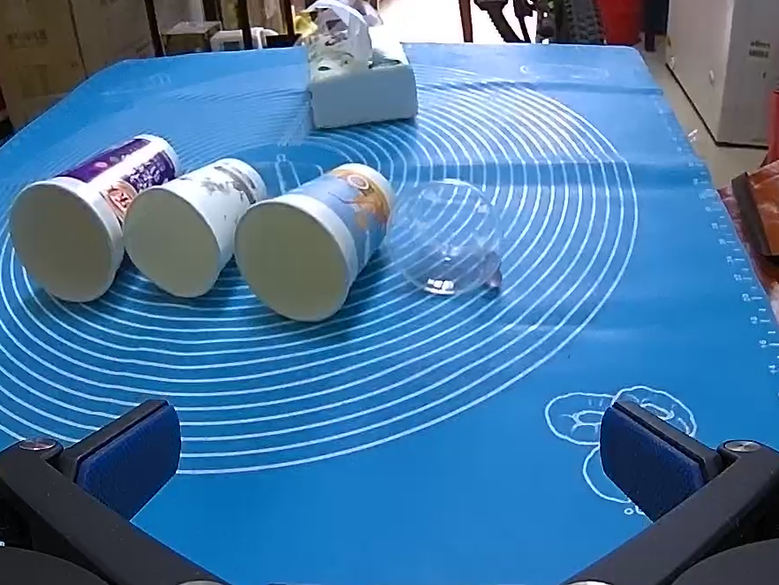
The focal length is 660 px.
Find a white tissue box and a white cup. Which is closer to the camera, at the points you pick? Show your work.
White tissue box: at (374, 94), depth ≈ 56.7 cm
White cup: at (178, 230), depth ≈ 36.7 cm
Compare the depths: 36.7 < 56.7
Answer: white cup
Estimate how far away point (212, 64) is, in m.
0.78
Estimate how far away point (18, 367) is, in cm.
34.2
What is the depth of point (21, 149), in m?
0.62
